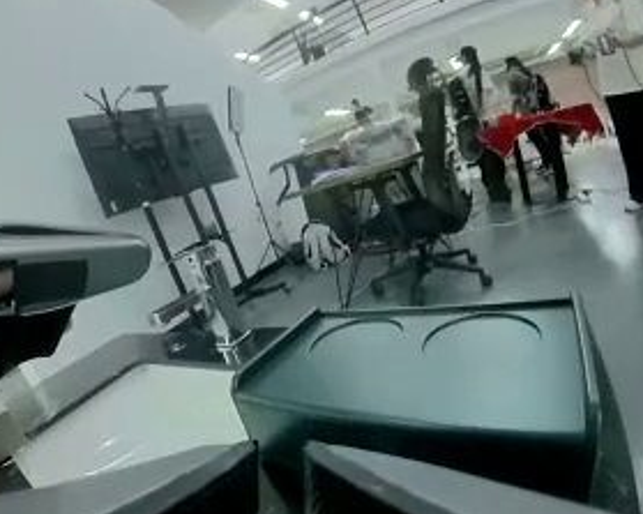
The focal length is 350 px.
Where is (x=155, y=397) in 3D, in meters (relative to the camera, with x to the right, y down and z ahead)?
(-0.259, 0.222, 0.485)

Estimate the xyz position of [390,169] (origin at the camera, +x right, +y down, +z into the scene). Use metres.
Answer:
(0.298, -0.374, 1.478)

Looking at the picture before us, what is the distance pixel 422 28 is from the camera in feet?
15.824

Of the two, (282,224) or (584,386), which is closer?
(584,386)

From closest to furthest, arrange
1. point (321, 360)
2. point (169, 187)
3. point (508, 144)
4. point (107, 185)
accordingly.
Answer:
1. point (321, 360)
2. point (107, 185)
3. point (169, 187)
4. point (508, 144)

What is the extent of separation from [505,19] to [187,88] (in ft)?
15.464

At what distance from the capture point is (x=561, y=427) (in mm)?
143

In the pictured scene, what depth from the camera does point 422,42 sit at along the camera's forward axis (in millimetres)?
4931

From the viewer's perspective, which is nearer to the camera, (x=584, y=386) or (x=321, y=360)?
(x=584, y=386)

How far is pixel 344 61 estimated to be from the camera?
5.291m

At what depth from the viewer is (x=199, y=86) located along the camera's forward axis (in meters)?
2.992

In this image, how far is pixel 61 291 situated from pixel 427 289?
6.407 ft

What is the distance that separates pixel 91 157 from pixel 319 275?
74.34 inches

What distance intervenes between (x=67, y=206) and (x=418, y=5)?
5.956 metres

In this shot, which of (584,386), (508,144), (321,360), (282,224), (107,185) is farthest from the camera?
(282,224)

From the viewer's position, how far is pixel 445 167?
169.8 centimetres

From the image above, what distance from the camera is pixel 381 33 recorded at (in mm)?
4932

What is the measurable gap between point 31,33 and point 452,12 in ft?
17.339

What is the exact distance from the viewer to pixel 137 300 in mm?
2100

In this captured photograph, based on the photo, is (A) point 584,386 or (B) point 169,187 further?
(B) point 169,187

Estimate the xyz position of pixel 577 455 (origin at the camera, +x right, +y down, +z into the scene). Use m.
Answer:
(0.125, 0.091, 0.135)

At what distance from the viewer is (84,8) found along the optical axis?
2.032m

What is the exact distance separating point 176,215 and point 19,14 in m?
1.834
